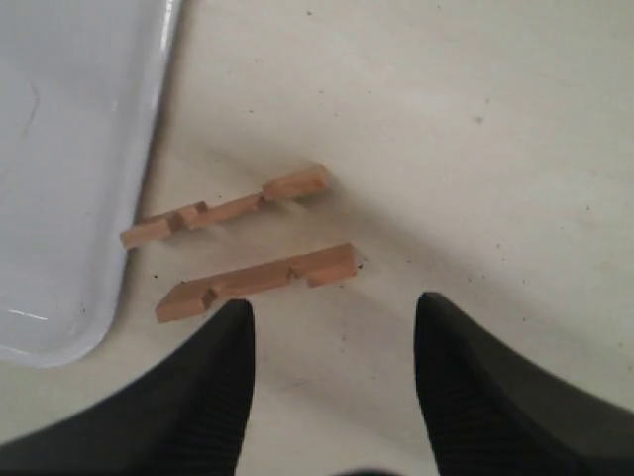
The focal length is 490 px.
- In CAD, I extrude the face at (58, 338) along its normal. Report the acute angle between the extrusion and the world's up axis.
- 28°
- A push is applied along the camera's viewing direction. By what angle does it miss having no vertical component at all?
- 77°
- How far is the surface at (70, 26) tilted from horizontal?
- 0°
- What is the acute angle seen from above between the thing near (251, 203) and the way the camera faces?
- 69°
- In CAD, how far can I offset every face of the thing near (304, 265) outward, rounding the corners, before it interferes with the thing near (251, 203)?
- 0.9 in
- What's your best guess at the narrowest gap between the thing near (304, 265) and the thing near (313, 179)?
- 0.9 in
